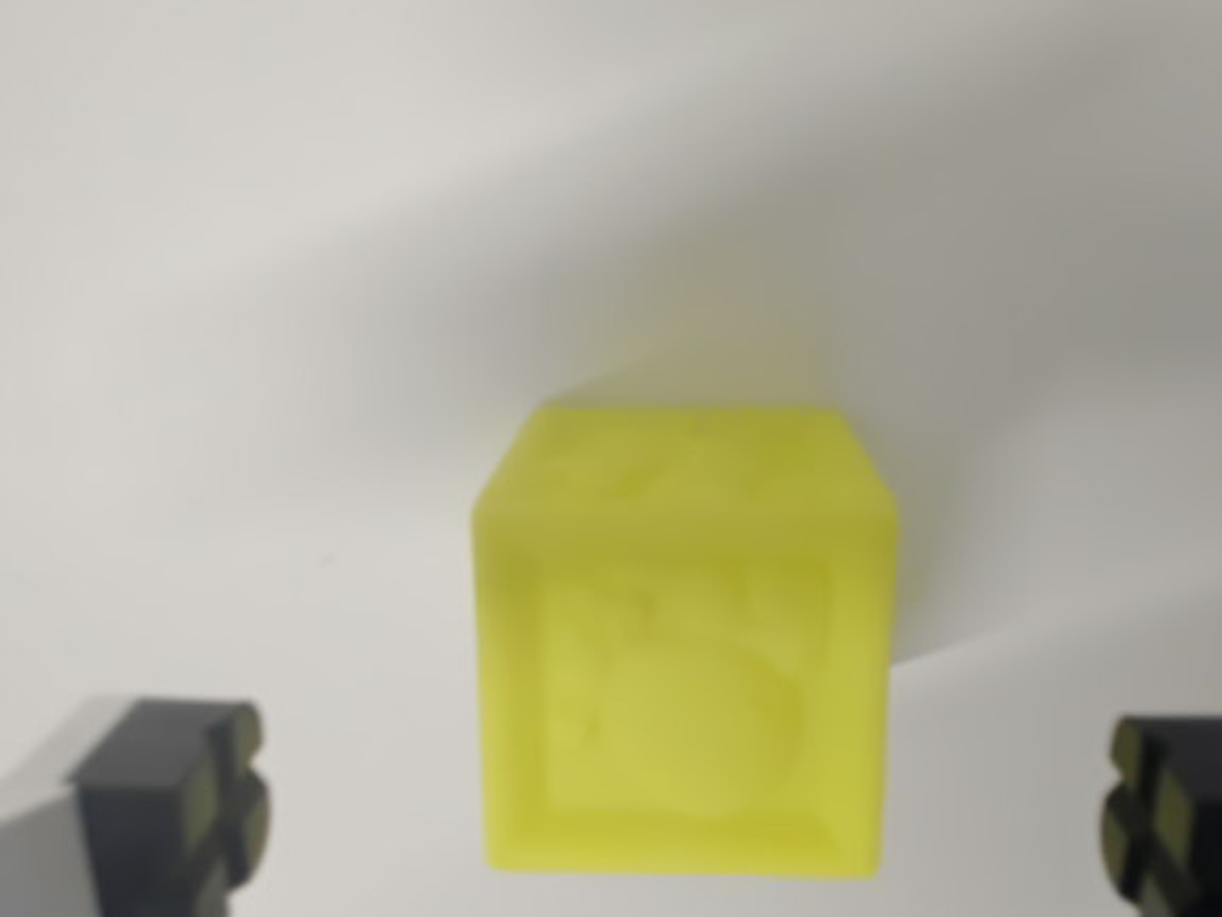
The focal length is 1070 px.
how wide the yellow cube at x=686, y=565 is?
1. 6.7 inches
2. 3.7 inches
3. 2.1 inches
3
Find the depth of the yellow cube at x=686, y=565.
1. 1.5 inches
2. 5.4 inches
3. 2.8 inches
2
